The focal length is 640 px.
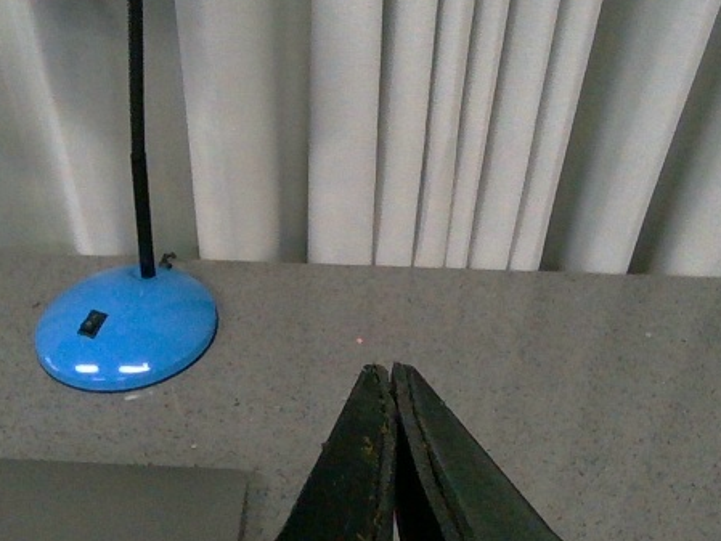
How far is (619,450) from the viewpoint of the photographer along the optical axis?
0.43m

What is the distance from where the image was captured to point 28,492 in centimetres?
37.1

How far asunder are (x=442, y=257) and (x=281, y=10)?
25.5 centimetres

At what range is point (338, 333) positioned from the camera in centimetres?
51.0

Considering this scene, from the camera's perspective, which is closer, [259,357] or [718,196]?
[259,357]

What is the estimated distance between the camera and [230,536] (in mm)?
357

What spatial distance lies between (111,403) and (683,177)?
50.2 cm

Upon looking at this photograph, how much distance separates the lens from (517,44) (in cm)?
46.5

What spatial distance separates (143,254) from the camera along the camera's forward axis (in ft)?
1.63

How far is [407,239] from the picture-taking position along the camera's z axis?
0.57 metres

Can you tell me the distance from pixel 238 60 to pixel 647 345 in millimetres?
387

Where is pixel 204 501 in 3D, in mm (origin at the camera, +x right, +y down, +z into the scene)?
(-92, 135, 374)

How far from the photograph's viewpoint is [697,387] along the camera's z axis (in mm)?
482

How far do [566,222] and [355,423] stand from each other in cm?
55.6

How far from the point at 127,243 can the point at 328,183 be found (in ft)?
0.67

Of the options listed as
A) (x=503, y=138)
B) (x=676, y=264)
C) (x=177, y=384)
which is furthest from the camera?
(x=676, y=264)

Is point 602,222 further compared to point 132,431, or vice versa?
point 602,222

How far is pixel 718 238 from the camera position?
22.78 inches

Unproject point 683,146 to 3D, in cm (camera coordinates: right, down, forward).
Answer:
(27.6, -10.6, 55.9)

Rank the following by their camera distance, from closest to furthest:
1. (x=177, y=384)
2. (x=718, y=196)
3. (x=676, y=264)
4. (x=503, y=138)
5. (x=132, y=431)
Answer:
(x=132, y=431) < (x=177, y=384) < (x=503, y=138) < (x=718, y=196) < (x=676, y=264)

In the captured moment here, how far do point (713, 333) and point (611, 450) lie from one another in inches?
6.88

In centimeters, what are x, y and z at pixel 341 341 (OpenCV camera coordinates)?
(-1.6, 5.5, 50.3)

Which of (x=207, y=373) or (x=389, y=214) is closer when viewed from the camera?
(x=207, y=373)
